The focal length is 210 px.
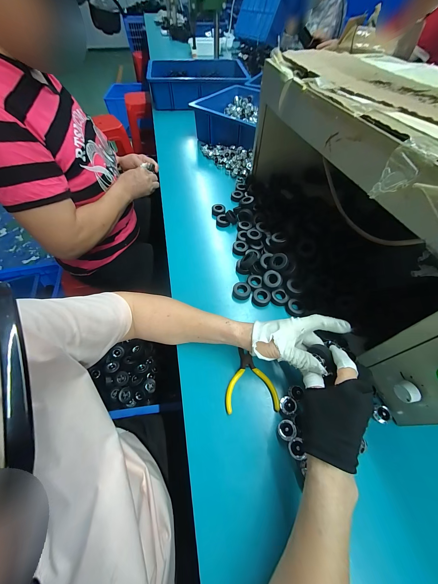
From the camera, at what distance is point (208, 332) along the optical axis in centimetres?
34.4

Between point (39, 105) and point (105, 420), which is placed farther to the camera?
point (39, 105)

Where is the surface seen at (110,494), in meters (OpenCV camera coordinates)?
(-0.128, 0.239, 0.251)

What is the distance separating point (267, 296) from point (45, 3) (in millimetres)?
626

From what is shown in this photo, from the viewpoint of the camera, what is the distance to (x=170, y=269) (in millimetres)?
496

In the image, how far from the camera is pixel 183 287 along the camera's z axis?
470 millimetres

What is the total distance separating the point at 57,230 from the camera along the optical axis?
1.509 ft

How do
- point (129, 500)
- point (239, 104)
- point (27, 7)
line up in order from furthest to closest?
1. point (239, 104)
2. point (27, 7)
3. point (129, 500)

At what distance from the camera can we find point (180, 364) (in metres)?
0.381

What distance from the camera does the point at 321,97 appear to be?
12.89 inches

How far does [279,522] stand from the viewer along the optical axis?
24.8 centimetres

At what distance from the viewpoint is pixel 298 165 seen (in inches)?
23.51

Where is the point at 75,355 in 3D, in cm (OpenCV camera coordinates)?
(-17.6, 7.8, 26.2)

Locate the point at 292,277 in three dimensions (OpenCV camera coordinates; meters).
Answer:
(0.153, -0.031, 0.441)

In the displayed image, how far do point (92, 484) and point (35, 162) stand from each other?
20.49 inches

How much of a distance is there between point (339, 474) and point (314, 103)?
0.509 metres

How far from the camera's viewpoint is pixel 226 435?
0.317m

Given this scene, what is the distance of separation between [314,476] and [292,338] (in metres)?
0.150

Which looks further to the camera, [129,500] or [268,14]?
[268,14]

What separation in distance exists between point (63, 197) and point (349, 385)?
0.598 m

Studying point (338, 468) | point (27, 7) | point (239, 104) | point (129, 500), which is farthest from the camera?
point (239, 104)

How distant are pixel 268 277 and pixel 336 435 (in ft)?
0.926

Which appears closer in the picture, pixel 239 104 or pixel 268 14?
pixel 239 104
